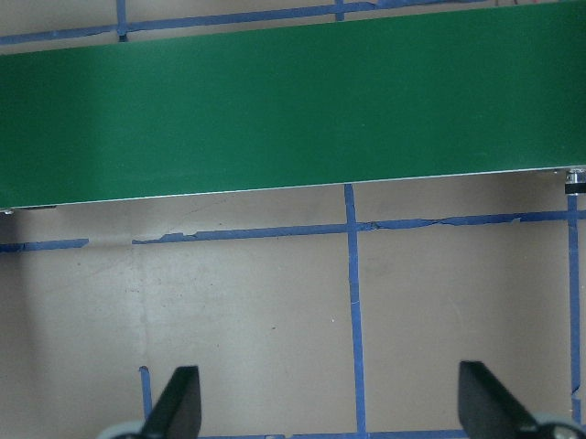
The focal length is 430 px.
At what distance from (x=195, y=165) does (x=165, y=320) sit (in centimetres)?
19.4

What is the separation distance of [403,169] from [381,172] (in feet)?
0.066

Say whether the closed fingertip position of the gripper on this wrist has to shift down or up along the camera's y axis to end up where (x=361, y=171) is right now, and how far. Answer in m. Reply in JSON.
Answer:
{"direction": "up", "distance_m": 0.102}

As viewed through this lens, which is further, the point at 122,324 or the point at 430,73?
the point at 122,324

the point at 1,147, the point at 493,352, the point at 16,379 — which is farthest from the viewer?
the point at 16,379

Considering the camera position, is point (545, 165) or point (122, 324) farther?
point (122, 324)

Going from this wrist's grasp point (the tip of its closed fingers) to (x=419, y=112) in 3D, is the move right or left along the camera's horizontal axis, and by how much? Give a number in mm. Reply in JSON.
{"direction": "right", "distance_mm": 103}

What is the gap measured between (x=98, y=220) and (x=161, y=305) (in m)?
0.120

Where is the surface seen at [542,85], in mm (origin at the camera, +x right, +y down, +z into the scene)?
(225, -122, 385)

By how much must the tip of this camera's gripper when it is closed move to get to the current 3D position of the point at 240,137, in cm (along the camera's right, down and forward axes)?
(-6.3, -13.5, 24.3)

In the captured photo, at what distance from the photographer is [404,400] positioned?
478 millimetres

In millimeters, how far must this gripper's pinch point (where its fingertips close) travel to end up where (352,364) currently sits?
341

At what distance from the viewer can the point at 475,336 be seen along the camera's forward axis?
0.470 m

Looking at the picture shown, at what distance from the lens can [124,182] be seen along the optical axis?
41.1 centimetres

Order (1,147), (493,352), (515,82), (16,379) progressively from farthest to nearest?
1. (16,379)
2. (493,352)
3. (1,147)
4. (515,82)

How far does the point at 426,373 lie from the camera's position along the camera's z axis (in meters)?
0.475

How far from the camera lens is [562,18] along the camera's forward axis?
381 millimetres

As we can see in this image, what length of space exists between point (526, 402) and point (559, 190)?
23.7cm

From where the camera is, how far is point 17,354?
1.641 feet

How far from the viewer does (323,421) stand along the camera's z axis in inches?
19.08

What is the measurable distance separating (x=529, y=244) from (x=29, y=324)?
0.575 m

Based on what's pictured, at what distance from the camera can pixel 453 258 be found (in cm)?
46.7

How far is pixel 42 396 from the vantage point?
50.1 centimetres

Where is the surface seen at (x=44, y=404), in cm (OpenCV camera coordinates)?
(-29.7, 22.0, 50.1)

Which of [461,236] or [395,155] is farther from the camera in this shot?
[461,236]

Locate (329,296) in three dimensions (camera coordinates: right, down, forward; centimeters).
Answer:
(3.8, 8.7, 47.7)

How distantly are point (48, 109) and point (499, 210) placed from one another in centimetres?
47.4
